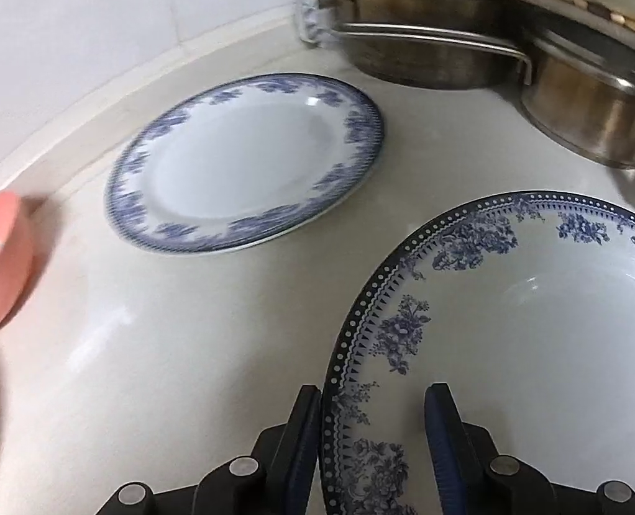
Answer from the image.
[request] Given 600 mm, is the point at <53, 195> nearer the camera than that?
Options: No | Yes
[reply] Yes
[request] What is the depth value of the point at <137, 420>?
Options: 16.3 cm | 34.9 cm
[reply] 16.3 cm
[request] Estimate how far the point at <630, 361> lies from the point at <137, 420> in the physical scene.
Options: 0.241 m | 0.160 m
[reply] 0.241 m
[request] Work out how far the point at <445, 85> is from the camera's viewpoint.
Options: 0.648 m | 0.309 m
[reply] 0.309 m
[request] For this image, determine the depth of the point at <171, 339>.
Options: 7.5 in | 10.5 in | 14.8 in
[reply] 7.5 in
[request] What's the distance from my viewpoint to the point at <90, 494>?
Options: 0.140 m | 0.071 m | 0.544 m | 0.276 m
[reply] 0.140 m
